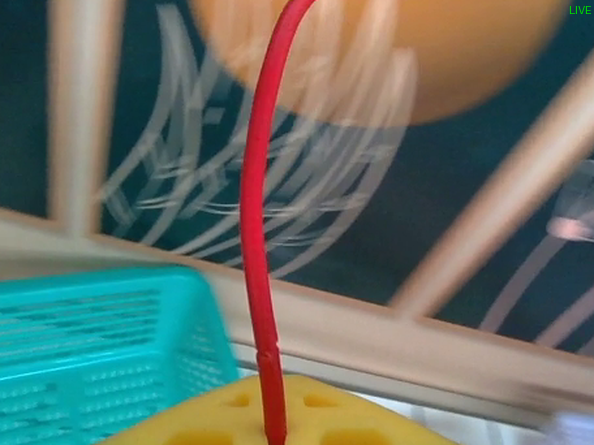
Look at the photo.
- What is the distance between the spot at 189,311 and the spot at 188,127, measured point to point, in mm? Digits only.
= 196
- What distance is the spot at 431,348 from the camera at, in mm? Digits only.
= 603
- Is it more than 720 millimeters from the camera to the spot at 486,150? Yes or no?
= No.
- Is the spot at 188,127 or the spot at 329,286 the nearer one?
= spot at 188,127
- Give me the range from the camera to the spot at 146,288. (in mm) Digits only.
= 487
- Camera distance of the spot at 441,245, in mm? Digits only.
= 478
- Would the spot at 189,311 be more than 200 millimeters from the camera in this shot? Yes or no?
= Yes.
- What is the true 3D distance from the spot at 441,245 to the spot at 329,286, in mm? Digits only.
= 120
